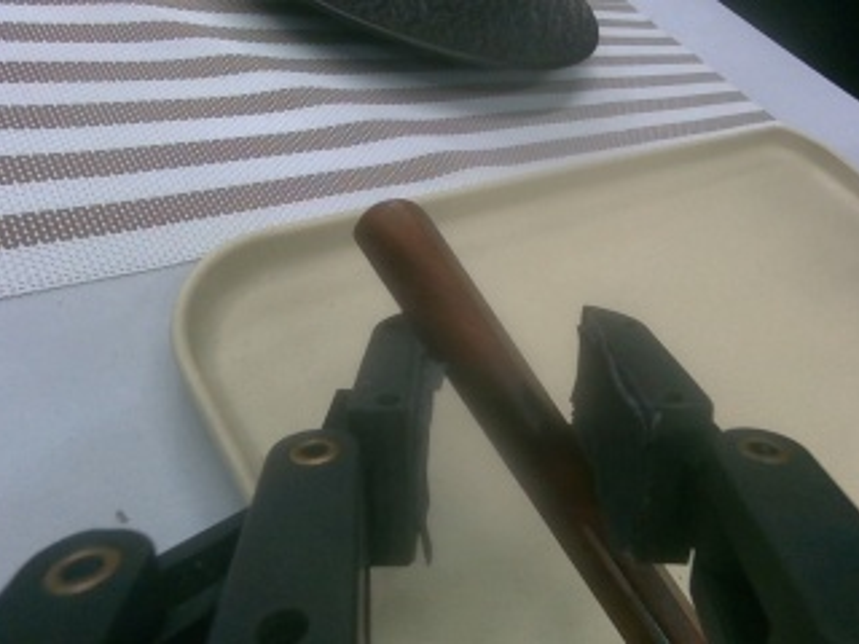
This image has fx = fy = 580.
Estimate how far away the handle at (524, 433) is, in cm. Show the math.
Real size ≈ 1.1 cm
Edge pixels: (498, 451), (558, 411)
Size in the image = √((558 − 498)² + (451 − 411)²) = 72 px
Depth = focal length × real size ÷ size in the image = 580 × 1.1 ÷ 72 = 8.9 cm
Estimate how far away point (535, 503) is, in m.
0.091
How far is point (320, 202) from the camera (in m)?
0.183
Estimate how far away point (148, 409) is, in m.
0.124
